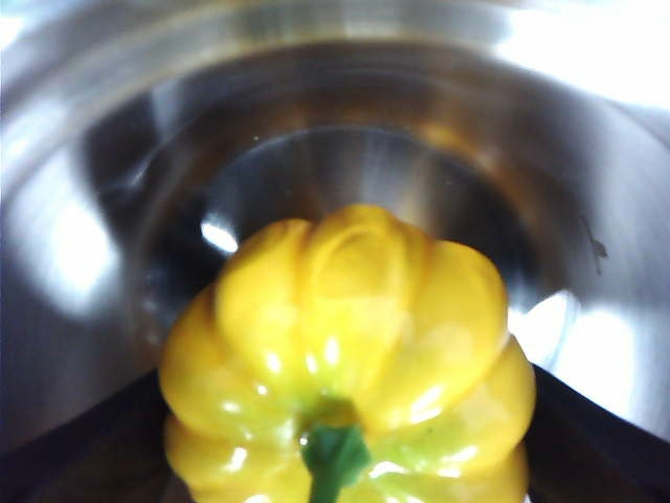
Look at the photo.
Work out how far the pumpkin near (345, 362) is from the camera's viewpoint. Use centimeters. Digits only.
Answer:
7.6
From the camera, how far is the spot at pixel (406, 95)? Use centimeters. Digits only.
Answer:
12.4
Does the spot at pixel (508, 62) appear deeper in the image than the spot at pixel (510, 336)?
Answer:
yep
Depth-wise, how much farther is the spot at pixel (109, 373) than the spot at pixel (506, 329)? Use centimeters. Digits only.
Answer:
5.3
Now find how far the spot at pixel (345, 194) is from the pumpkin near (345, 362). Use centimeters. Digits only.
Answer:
7.1
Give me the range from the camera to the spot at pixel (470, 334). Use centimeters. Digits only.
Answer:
8.1
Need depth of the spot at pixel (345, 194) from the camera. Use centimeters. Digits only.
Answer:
13.8
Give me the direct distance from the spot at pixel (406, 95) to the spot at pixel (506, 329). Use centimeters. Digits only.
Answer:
6.7
